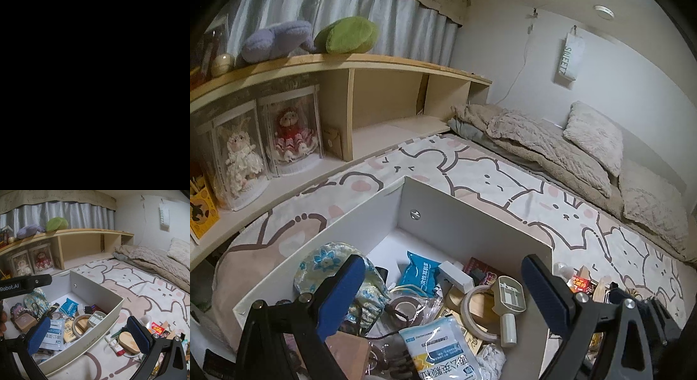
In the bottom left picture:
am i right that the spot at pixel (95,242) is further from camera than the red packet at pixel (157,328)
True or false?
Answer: true
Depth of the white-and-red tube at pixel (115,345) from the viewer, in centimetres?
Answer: 21.3 centimetres
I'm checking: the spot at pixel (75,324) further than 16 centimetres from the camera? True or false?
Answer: true
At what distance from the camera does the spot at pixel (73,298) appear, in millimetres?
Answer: 393 millimetres
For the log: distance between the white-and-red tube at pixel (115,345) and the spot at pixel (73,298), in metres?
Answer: 0.266 metres
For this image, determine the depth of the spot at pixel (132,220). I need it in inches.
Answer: 37.4 inches
